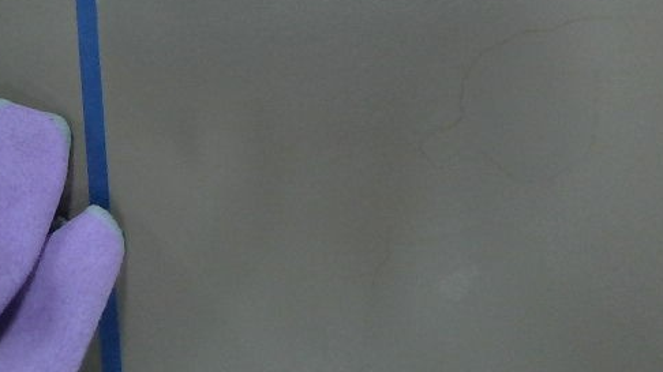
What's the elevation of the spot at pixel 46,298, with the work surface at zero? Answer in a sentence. Relative to the work surface, the height of the spot at pixel 46,298 is 0.036 metres.
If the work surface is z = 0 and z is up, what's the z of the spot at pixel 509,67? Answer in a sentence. The spot at pixel 509,67 is 0.000 metres above the work surface.
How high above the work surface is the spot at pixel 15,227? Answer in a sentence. The spot at pixel 15,227 is 0.029 metres above the work surface.
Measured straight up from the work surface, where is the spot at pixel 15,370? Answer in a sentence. The spot at pixel 15,370 is 0.067 metres above the work surface.
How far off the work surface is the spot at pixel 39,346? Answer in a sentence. Relative to the work surface, the height of the spot at pixel 39,346 is 0.055 metres.
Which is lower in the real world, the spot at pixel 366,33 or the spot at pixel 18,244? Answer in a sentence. Of the spot at pixel 366,33 and the spot at pixel 18,244, the spot at pixel 366,33 is lower.
